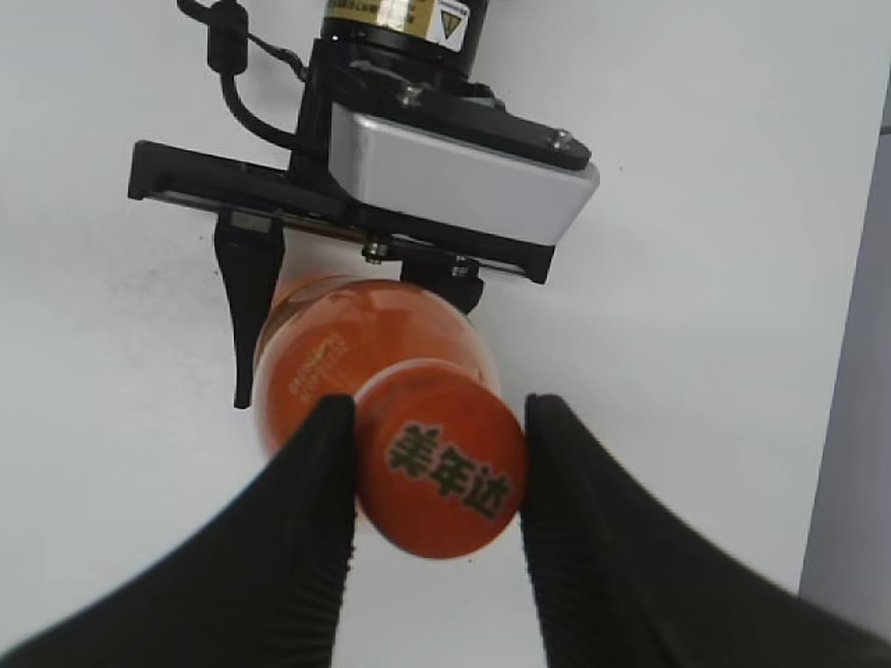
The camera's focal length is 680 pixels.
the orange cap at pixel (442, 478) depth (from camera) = 11 cm
